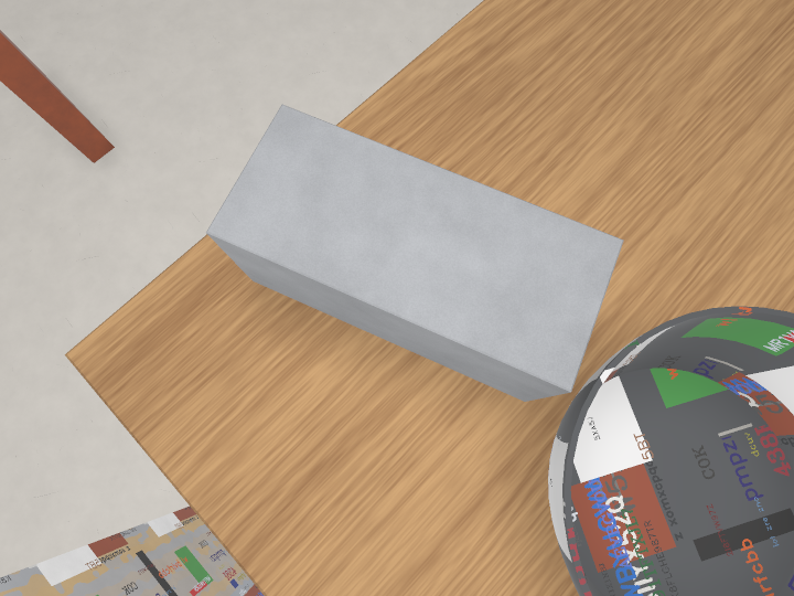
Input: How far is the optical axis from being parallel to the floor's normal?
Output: approximately 15°
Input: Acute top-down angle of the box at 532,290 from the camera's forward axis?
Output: approximately 67°
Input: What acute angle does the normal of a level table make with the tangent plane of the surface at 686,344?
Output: approximately 14°
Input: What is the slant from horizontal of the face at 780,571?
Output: approximately 0°
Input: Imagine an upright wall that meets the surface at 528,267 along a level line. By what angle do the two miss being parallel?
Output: approximately 90°
